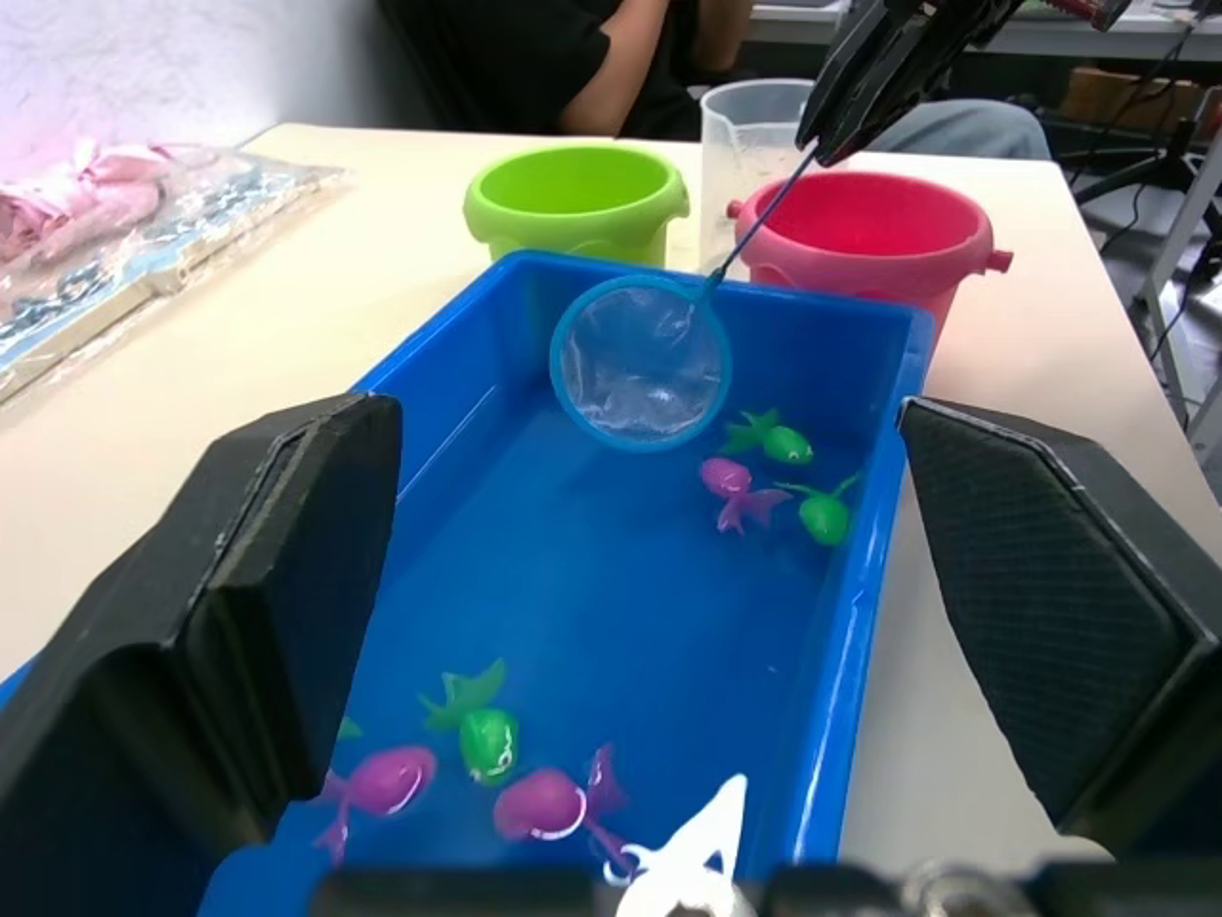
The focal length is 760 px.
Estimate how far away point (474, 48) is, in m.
0.867
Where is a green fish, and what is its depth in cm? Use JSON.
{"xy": [783, 444], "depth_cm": 30.2}
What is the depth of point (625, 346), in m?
0.311
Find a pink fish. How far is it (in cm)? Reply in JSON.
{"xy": [722, 476], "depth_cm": 29.9}
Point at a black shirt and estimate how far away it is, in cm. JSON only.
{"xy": [524, 56], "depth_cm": 86.2}
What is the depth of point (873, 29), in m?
0.257
